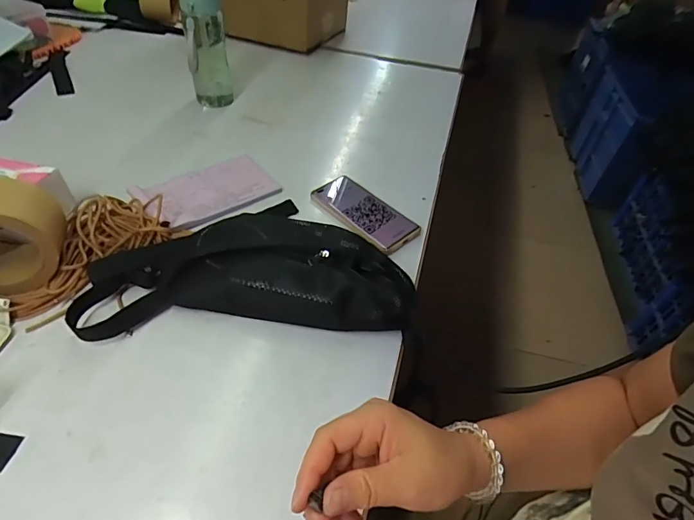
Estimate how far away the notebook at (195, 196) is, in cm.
62.2
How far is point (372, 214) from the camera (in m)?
0.612
